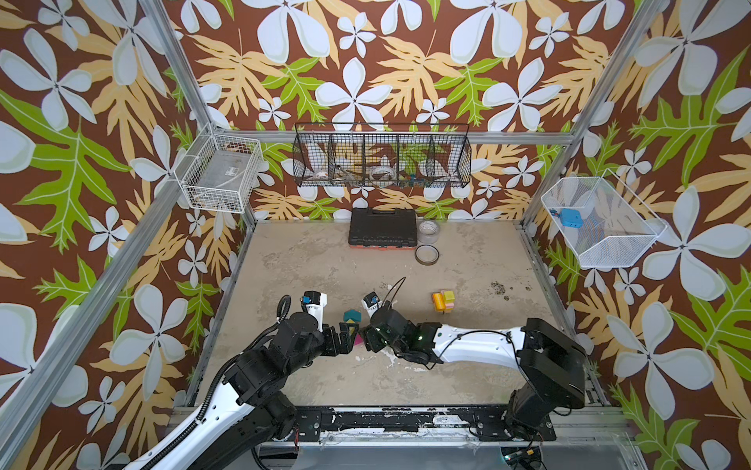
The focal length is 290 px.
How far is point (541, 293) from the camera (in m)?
1.024
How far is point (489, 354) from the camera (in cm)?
50.8
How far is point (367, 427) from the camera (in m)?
0.761
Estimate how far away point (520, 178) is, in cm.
110.5
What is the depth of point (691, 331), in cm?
59.5
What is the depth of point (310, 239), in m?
1.172
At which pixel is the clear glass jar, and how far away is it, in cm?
(428, 230), 118.7 cm
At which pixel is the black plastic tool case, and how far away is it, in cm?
(368, 228), 115.5 cm
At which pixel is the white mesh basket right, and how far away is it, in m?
(605, 225), 0.828 m
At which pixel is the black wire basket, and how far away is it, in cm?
(340, 155), 99.0 cm
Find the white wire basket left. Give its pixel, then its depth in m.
(219, 173), 0.871 m
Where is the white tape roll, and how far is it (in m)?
(381, 172), 1.003 m
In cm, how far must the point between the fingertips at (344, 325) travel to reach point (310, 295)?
14.0
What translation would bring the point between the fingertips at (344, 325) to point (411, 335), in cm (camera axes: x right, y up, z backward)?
15.8, 0.0, 8.4
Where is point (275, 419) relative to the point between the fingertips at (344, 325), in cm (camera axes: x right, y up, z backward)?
-14.3, -18.4, 9.4
